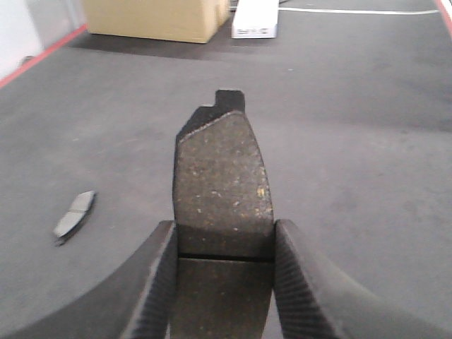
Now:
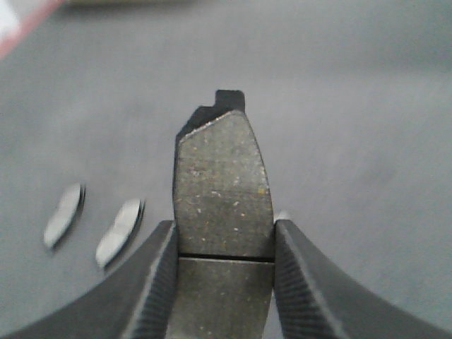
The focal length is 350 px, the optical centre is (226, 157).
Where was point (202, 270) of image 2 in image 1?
moved
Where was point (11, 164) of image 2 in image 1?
[25, 167]
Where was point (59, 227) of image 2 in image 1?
[70, 225]
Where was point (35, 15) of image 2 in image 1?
[57, 42]
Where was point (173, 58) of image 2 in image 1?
[183, 94]
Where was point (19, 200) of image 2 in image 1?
[31, 200]
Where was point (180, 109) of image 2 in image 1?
hidden
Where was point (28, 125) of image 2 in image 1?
[44, 136]
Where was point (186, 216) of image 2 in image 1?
moved
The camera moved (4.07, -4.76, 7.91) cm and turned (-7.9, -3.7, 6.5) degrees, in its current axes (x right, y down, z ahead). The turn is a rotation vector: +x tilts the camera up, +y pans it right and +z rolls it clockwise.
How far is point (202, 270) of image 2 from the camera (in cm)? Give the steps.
In image 1: it moved, so can't triangulate
Depth by eye ≈ 11.9 cm
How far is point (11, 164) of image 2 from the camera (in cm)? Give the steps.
In image 1: (25, 167)
Lens distortion: small
Corrected for the turn = (25, 167) rotated by (7.9, 3.7, -6.5) degrees = (53, 140)
Shift in x = 53 - 11 = 42 px
Pixels from centre = 53 - 226 = -173 px
Depth = (focal length * move right - pixels from centre * move ahead) / shift = (350 * 4.07 - (-173) * 7.91) / 42 = (1424.5 - (-1368.43)) / 42 = 2792.93 / 42 = 66.5 cm
